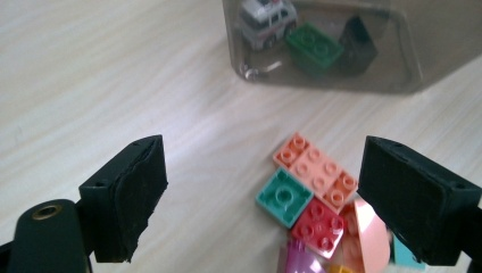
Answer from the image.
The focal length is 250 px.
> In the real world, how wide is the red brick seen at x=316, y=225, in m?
approx. 0.032 meters
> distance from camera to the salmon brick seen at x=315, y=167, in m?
approx. 0.194 meters
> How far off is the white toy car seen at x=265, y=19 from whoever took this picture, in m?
approx. 0.231 meters
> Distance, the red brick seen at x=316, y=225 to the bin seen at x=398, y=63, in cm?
approx. 19.4 centimeters
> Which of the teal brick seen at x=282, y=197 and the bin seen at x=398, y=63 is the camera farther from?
the bin
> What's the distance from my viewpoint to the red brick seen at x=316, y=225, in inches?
approx. 7.0 inches
